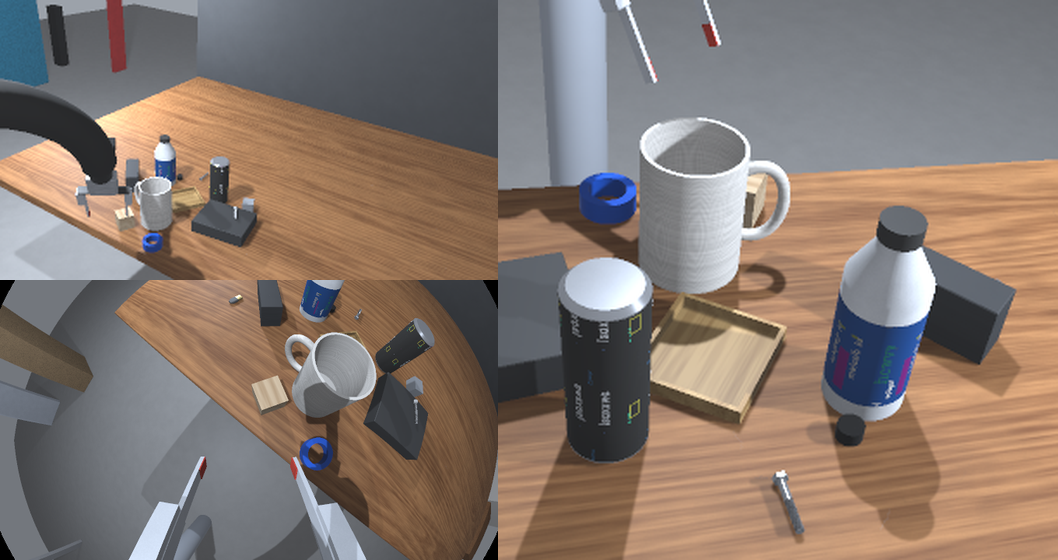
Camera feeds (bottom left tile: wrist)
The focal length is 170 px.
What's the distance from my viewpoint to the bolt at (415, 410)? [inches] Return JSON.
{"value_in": 8.1}
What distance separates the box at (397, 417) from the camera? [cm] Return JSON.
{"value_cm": 21.3}
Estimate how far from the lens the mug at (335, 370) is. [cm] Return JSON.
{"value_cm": 22.8}
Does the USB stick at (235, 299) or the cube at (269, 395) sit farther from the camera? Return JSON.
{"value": "USB stick"}
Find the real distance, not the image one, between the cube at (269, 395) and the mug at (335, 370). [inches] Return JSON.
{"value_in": 4.5}
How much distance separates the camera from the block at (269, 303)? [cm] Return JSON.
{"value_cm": 23.2}
